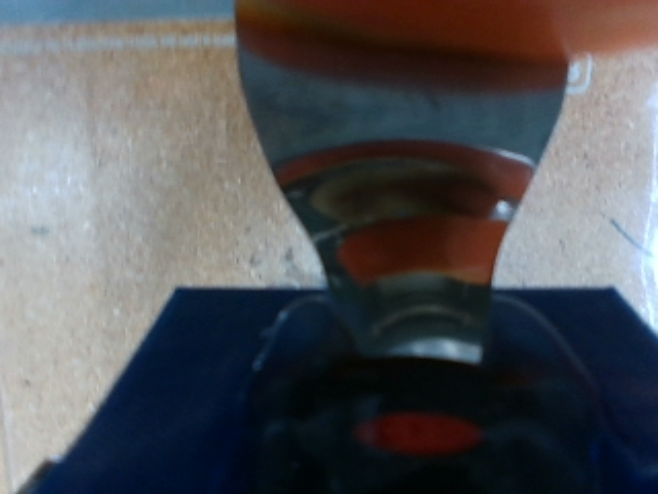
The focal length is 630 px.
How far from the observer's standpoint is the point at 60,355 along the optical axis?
237mm

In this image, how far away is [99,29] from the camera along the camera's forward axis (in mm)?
217

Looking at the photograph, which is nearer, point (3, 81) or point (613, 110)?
point (3, 81)

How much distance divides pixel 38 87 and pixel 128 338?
95 millimetres

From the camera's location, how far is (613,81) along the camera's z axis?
0.239m

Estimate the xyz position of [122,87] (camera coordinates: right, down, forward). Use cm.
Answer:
(-7.6, -5.5, 22.1)

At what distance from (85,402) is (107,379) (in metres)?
0.012

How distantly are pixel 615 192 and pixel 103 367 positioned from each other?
20.8 cm

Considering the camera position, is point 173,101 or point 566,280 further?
point 566,280

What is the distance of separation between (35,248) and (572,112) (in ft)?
0.671

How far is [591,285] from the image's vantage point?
254mm

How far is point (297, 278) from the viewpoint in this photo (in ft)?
0.790

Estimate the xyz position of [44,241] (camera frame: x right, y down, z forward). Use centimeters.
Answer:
(-10.6, -0.1, 22.8)

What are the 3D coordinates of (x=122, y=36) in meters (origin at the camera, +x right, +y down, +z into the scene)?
(-0.075, -0.072, 0.218)

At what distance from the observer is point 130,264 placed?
0.764 feet

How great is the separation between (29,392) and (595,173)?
0.231 m

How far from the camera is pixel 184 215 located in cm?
23.2

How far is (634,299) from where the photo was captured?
0.842 feet

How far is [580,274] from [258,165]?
0.135 m

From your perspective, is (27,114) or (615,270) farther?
(615,270)

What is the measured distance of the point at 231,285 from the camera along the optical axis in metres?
0.238
